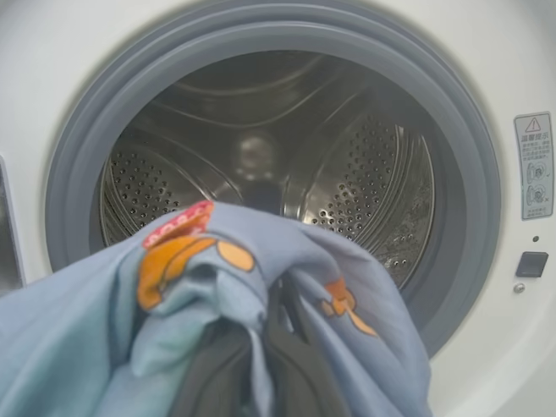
Which is the far one, point (555, 51) or point (61, 18)? Point (555, 51)
In this picture, how far from the camera is point (536, 410)? Roughly is fine. ~366 millimetres
Estimate depth: point (528, 167). Roughly is fine. ~298 millimetres
I want to know how far point (484, 343) is from point (429, 245). Roughly is fine. ~95 millimetres
Estimate the distance from the camera to point (115, 18). Roughly is fine. ~230 millimetres
